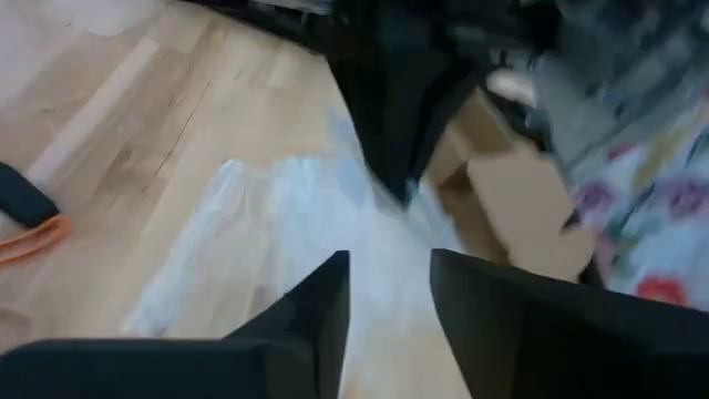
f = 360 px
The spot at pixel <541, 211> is 3.6 cm above the tabletop.
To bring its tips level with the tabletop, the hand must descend 18.2 cm.
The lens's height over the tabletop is 27.1 cm.
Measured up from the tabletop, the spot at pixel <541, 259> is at 3.0 cm.
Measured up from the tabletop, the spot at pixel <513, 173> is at 4.6 cm.
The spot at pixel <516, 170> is 4.6 cm above the tabletop.
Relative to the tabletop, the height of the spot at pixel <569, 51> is 22.3 cm.
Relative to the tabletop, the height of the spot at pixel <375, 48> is 20.9 cm.
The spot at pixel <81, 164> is 0.0 cm above the tabletop.
